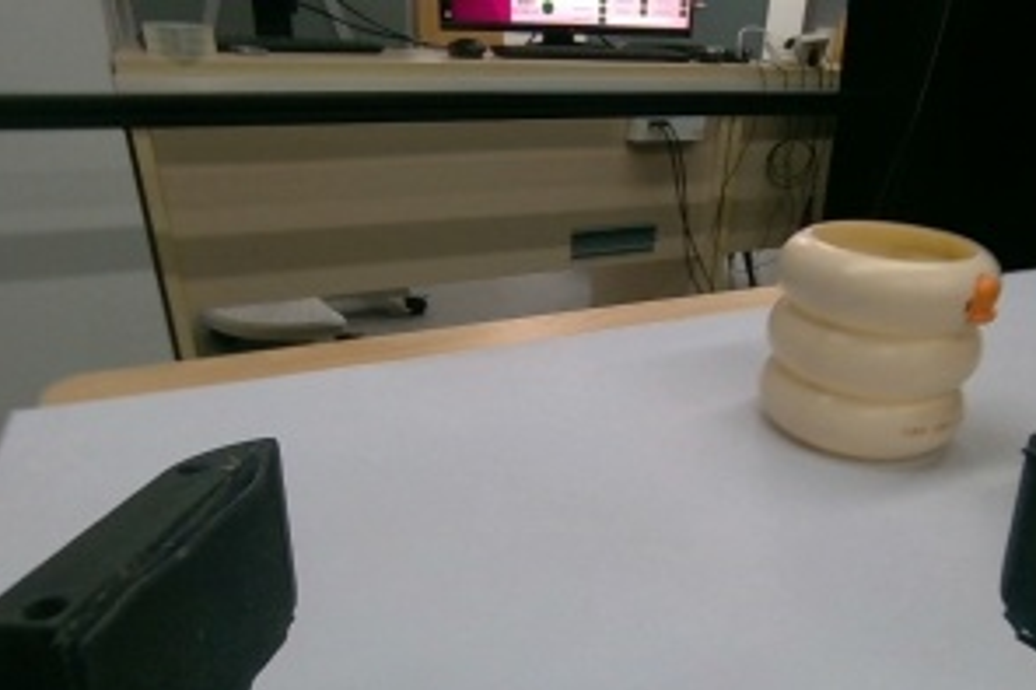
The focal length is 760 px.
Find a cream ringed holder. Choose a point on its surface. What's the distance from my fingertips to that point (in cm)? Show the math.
Where the fingertips would meet: at (629, 470), depth ≈ 11.4 cm
Cream ringed holder: at (876, 345), depth ≈ 34.5 cm
Forward = object depth − fingertip depth = 34.5 − 11.4 = 23.1 cm
Right of the fingertips ≈ 13.2 cm
Down from the fingertips ≈ -4.2 cm
Distance = √(forward² + right² + down²) = √(23.1² + 13.2² + (-4.2)²) = 26.9 cm
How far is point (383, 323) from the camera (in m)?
2.146
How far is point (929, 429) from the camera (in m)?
0.363
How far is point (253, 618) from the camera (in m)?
0.081
